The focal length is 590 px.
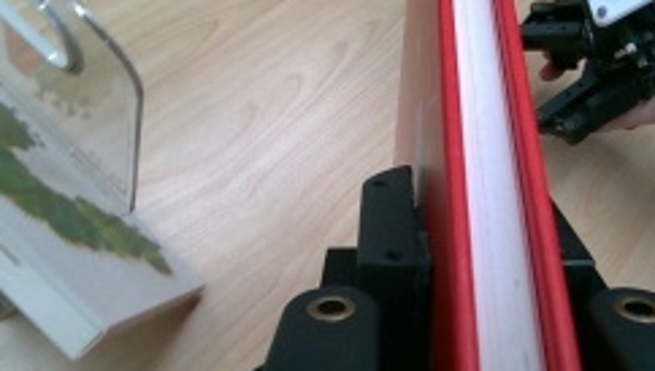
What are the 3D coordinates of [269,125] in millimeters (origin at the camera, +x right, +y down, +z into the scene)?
(-37, -39, 394)

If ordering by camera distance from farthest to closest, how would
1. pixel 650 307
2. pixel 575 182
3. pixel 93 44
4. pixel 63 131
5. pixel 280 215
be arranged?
pixel 575 182 > pixel 280 215 > pixel 63 131 > pixel 93 44 > pixel 650 307

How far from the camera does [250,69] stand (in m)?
0.41

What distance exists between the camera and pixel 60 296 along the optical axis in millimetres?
204

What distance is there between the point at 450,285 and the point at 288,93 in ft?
1.13

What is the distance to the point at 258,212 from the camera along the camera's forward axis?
367 millimetres

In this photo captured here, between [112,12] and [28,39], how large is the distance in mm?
139

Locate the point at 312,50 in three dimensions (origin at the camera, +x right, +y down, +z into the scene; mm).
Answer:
(-9, -97, 430)

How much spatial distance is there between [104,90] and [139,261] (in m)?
0.08

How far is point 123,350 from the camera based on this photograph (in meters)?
0.31

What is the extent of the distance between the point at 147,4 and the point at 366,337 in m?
0.38

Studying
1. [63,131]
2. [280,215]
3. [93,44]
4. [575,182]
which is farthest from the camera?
[575,182]

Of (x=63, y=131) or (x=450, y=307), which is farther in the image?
(x=63, y=131)

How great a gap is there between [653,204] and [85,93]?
43.4 cm

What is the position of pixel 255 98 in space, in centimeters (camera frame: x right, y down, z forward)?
(-4.6, -5.7, 40.0)

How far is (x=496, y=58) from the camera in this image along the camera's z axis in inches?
3.83

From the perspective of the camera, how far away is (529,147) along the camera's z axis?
8.5 centimetres

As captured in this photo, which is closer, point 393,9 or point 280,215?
point 280,215

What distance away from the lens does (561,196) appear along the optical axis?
0.44 meters

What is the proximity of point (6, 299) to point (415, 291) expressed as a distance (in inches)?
11.27

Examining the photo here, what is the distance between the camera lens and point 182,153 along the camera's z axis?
0.37 metres

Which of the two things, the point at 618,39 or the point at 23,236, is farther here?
the point at 618,39

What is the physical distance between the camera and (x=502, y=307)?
7.0 cm
